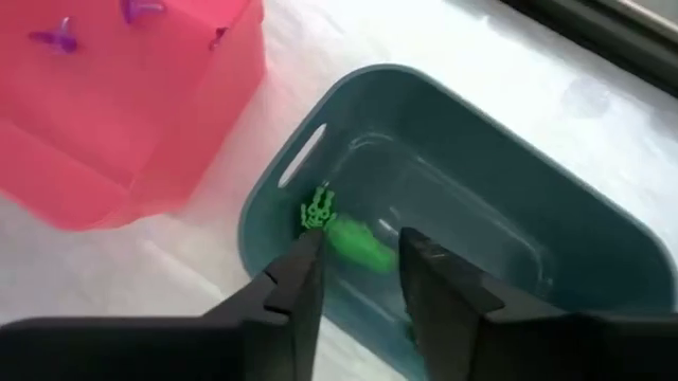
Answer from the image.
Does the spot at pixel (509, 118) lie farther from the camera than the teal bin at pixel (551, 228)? yep
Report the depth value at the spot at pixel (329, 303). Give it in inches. About 6.3 inches.
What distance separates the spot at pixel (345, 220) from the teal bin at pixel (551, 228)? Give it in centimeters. Around 9.7 centimeters.
